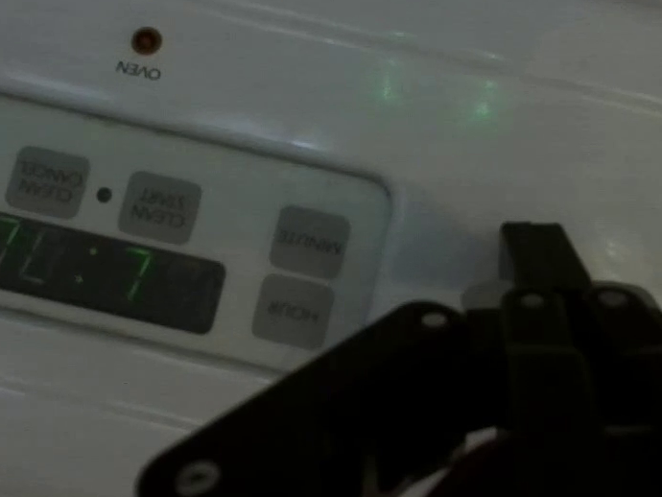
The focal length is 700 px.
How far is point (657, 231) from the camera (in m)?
0.182
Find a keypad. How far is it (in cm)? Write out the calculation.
Position in the image: (106, 163)
Edge pixels: (68, 322), (115, 118)
Size in pixels = √((115 − 68)² + (322 − 118)²) = 209 px
Actual size ≈ 5.3 cm
Depth = focal length × actual size ÷ size in pixels = 700 × 5.3 ÷ 209 = 17.8 cm
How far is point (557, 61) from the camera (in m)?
0.189
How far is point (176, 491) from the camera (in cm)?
8.3
